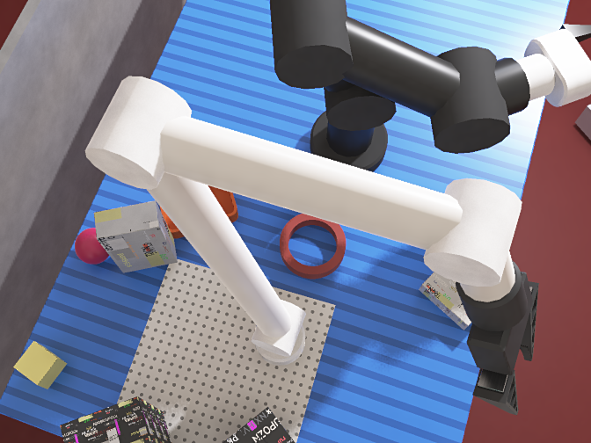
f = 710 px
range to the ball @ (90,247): 105.4 cm
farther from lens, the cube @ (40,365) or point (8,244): Point (8,244)
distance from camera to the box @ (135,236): 96.7 cm
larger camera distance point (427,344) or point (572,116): Point (572,116)
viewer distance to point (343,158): 112.8 cm
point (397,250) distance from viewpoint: 111.0 cm
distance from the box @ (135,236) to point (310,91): 42.4 cm
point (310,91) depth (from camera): 121.2 cm
